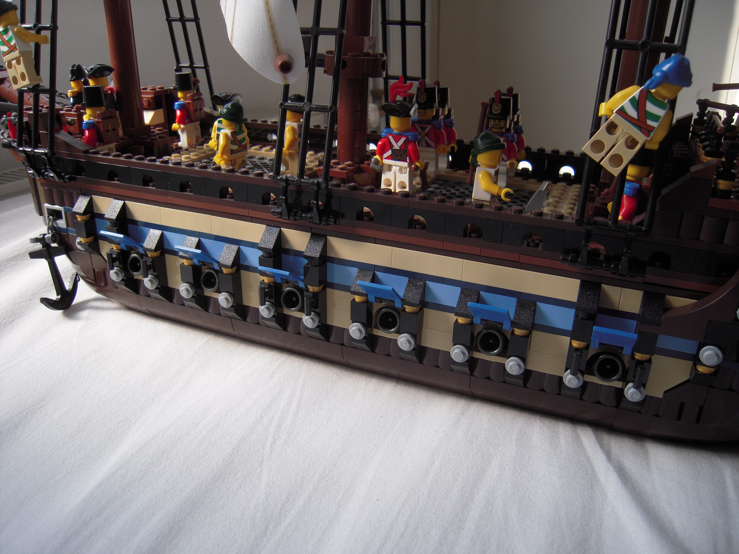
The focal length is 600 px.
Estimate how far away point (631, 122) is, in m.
0.20
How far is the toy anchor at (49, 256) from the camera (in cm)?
35.4
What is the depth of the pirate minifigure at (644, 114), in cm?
20.5
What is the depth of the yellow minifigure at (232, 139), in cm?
31.8
